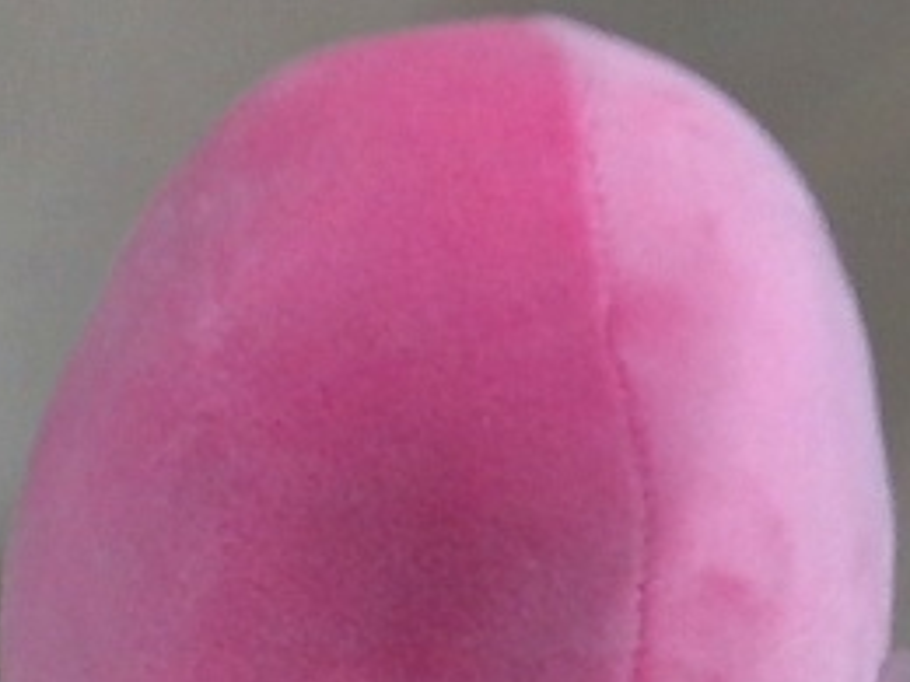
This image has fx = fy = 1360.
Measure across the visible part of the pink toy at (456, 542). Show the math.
Physical size ≈ 12.2 cm
Endpoints: (4, 660), (881, 433)
Size in the image = sqrt((881 - 4)^2 + (660 - 433)^2) = 906 px
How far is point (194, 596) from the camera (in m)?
0.16
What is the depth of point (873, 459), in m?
0.18
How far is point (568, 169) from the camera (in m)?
0.17
